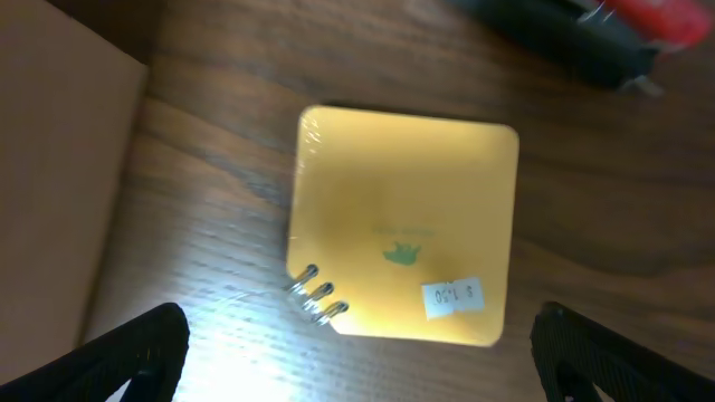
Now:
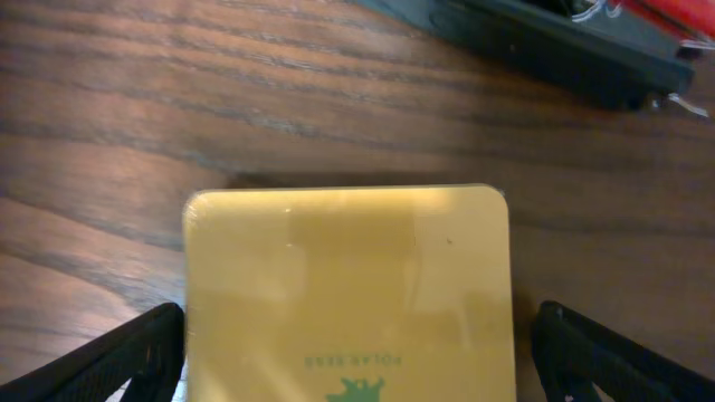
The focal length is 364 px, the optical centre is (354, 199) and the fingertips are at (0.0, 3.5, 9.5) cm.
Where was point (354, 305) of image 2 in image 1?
[408, 195]
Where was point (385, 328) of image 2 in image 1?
[427, 213]
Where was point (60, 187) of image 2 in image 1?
[201, 98]
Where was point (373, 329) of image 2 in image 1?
[418, 212]
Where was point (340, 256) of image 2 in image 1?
[403, 161]
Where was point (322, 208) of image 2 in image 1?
[394, 127]
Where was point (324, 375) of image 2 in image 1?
[383, 239]
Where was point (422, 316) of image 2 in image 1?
[452, 208]
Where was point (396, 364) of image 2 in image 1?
[430, 237]
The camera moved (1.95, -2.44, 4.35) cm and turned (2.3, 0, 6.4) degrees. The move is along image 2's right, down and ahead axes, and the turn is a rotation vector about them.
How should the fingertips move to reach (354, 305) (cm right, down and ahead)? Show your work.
In image 1: (408, 195)
Lens distortion: small
Without the rotation = (408, 195) rotated by (-2.3, 0, -6.4) degrees = (408, 204)
Shift in y = 204 − 305 = -101 px
Pixels from centre = 204 − 199 = 5 px
Depth = (focal length × move down − pixels from centre × move ahead) / shift = (364 × (-2.44) − 5 × 4.35) / (-101) = (-888.16 − 21.75) / (-101) = -909.91 / (-101) = 9.0 cm
Right of the camera = (x − centre x) × depth / focal length = (354 − 354) × 9.0 / 364 = 0.0 cm
Down from the camera = (y − centre y) × depth / focal length = (305 − 199) × 9.0 / 364 = 2.6 cm
From the fingertips = (right, down, depth) − fingertips = (0.0, 2.6, 9.0) − (0.0, 3.5, 9.5) = (0.0, -0.9, -0.5) cm
Between the fingers? yes
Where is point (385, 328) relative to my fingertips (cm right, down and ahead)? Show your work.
In image 1: (427, 213)
Lens distortion: small
Without the rotation = (427, 213) rotated by (-2.3, 0, -6.4) degrees = (429, 219)
Shift in y = 219 − 328 = -109 px
Pixels from centre = 219 − 199 = 20 px
Depth = (focal length × move down − pixels from centre × move ahead) / shift = (364 × (-2.44) − 20 × 4.35) / (-109) = (-888.16 − 87) / (-109) = -975.16 / (-109) = 8.9 cm
Right of the camera = (x − centre x) × depth / focal length = (385 − 354) × 8.9 / 364 = 0.8 cm
Down from the camera = (y − centre y) × depth / focal length = (328 − 199) × 8.9 / 364 = 3.2 cm
From the fingertips = (right, down, depth) − fingertips = (0.8, 3.2, 8.9) − (0.0, 3.5, 9.5) = (0.8, -0.3, -0.6) cm
Between the fingers? yes
